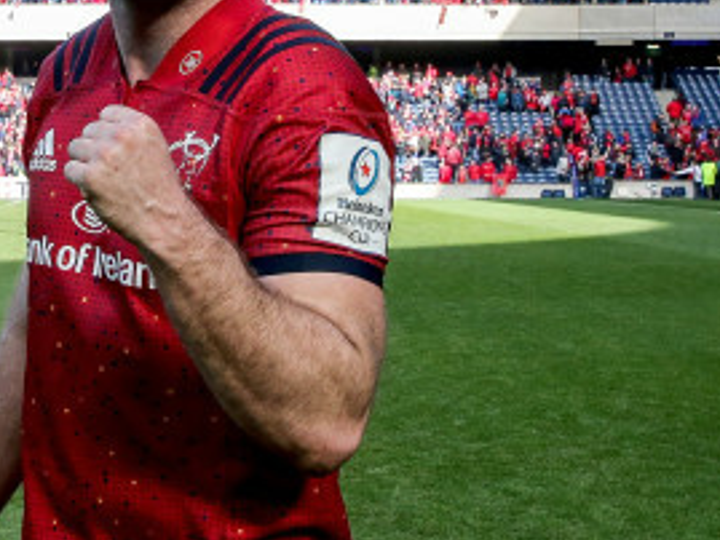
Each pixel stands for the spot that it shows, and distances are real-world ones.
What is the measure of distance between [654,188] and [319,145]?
40.4 meters

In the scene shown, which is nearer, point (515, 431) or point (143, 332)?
point (143, 332)

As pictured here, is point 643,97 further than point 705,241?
Yes

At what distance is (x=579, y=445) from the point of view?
7.25 m

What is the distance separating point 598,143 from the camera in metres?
43.6

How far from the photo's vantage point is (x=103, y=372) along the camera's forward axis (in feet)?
6.25

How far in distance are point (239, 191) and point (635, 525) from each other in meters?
4.33

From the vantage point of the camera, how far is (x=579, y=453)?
7066mm

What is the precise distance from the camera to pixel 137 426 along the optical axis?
73.7 inches

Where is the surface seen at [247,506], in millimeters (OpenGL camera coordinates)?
(-163, -340, -1848)

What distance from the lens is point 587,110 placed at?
45394 mm

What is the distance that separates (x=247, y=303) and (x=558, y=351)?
8976 mm

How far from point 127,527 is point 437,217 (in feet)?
88.8

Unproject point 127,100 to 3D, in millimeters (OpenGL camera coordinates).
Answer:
(-368, 269, -1987)

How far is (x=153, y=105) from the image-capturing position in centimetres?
193

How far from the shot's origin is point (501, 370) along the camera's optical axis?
9.50m

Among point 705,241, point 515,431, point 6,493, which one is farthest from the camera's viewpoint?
point 705,241

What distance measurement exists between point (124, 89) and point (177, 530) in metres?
0.70

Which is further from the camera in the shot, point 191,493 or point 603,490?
point 603,490

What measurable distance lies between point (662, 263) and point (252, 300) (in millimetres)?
16799

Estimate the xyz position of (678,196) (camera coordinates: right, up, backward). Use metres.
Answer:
(9.78, 2.33, -41.22)

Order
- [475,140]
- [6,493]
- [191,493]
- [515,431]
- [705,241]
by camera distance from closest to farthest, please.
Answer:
[191,493] → [6,493] → [515,431] → [705,241] → [475,140]

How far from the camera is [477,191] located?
41.4 metres
